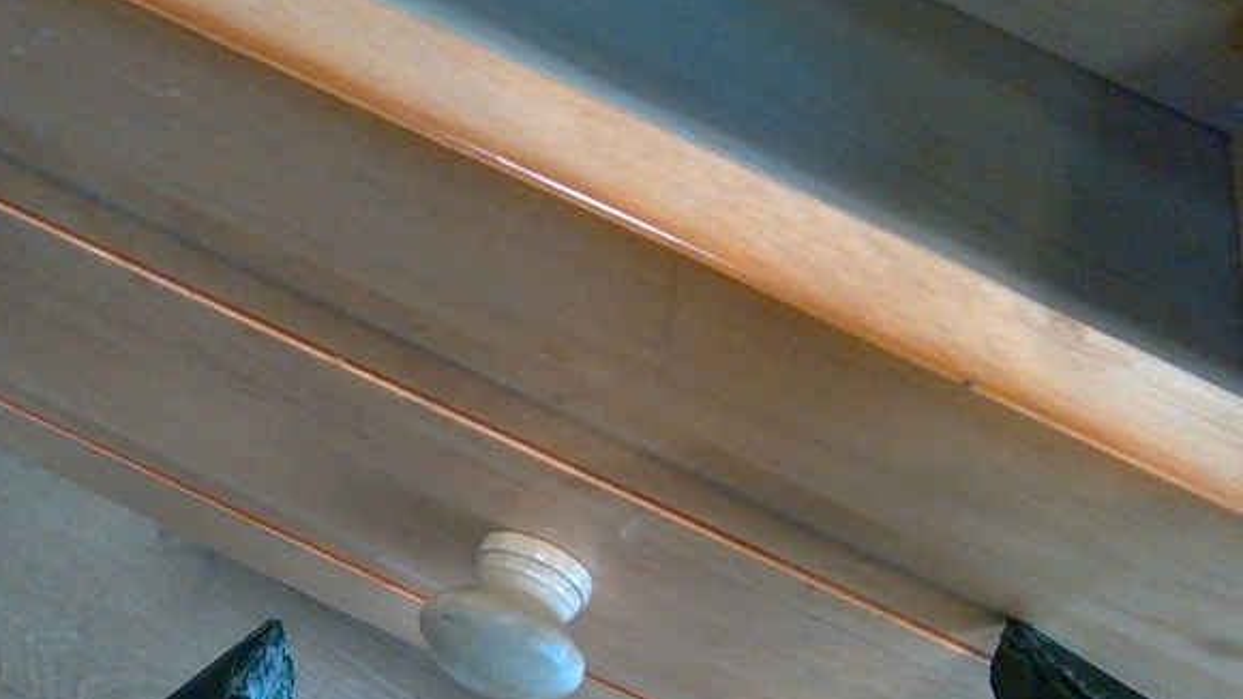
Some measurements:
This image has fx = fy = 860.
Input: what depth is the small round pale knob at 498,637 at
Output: Roughly 107 mm
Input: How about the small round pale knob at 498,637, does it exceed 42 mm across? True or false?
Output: False
